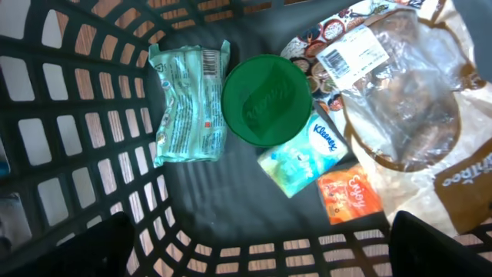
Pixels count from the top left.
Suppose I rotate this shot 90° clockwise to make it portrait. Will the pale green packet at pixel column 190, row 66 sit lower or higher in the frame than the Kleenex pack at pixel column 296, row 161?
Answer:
higher
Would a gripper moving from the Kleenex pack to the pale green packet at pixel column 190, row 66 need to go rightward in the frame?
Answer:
no
